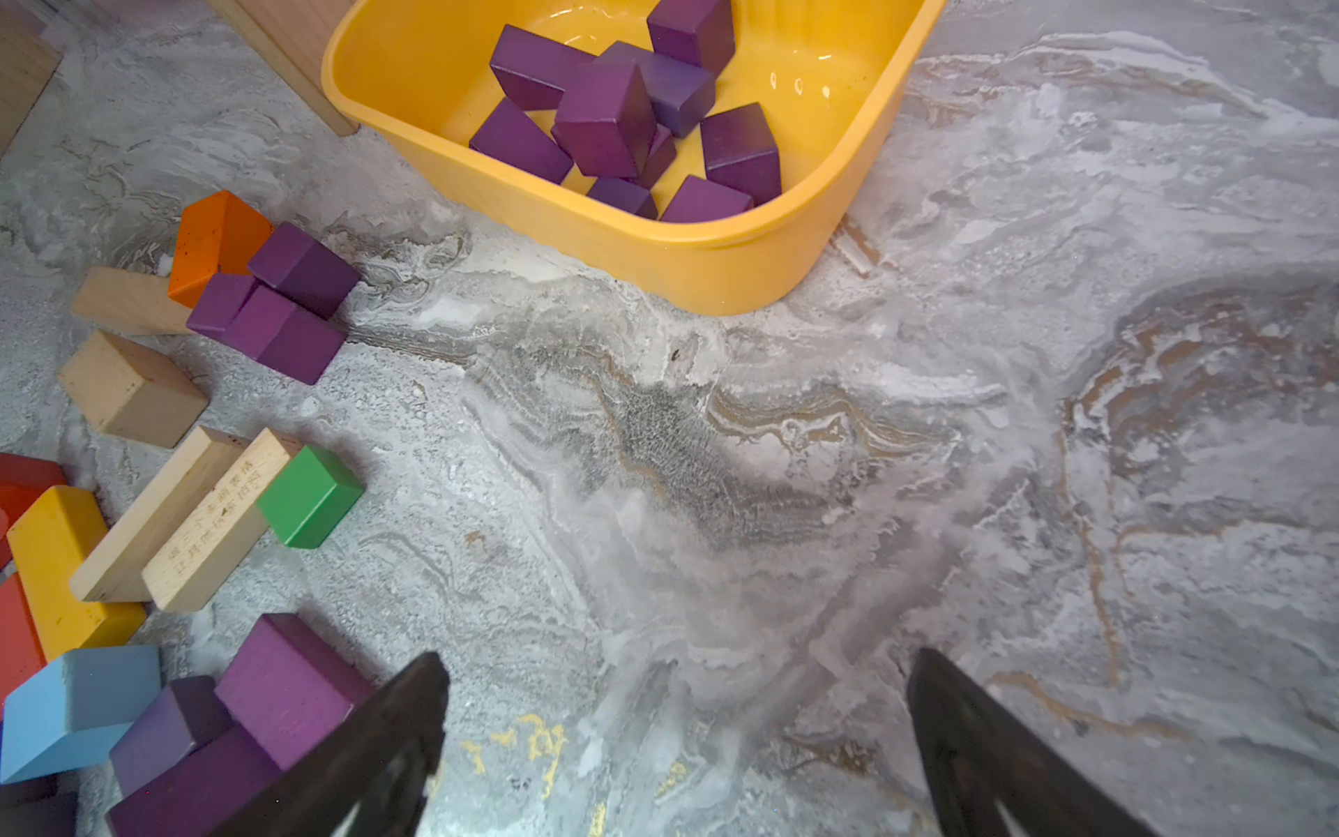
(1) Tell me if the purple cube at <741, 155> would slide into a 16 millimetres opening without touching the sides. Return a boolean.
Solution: false
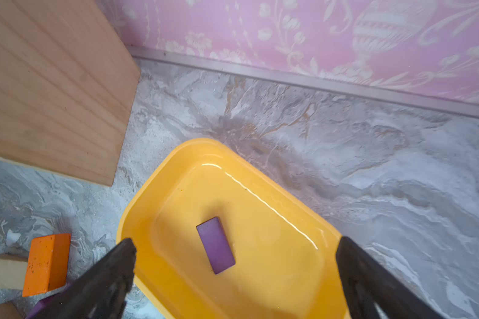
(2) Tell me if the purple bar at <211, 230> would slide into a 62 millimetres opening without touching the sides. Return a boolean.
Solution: true
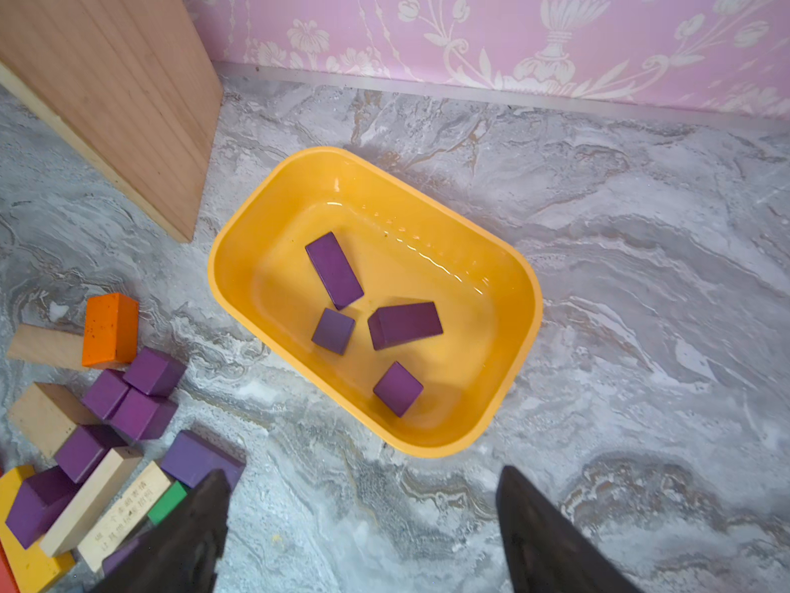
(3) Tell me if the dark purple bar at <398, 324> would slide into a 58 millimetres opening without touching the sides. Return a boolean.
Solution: true
